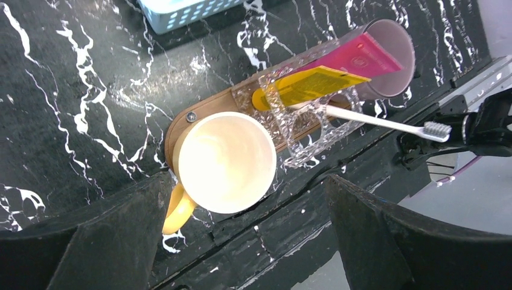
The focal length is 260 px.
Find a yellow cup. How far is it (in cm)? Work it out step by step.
Location: (223, 132)
Edges: (196, 121), (226, 213)
Apparent size = sqrt((226 - 196)^2 + (213 - 121)^2) = 97 px
Actual size: about 7.5 cm
Depth = focal length * actual size / apparent size = 260 * 7.5 / 97 = 20.1 cm
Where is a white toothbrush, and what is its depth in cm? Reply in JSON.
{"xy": [434, 132], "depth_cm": 23.5}
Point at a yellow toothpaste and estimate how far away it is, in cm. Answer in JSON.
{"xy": [304, 86], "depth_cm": 21.2}
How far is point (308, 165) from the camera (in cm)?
39.0
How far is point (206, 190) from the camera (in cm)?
20.9
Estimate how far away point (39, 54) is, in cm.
26.1
